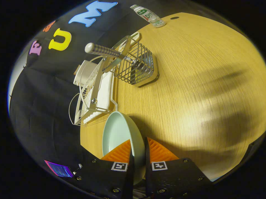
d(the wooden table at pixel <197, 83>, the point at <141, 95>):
123 mm
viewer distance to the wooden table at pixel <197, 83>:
117 mm
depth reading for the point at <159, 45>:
217 mm
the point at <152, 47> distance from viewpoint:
237 mm
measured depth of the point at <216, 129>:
74 mm
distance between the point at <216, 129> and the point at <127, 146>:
127 mm
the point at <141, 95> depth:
206 mm
